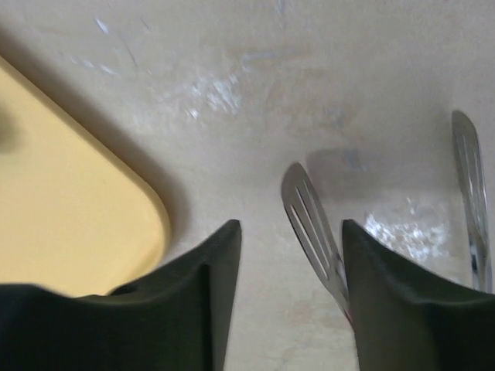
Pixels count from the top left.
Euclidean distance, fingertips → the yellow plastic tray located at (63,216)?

approximately 142 millimetres

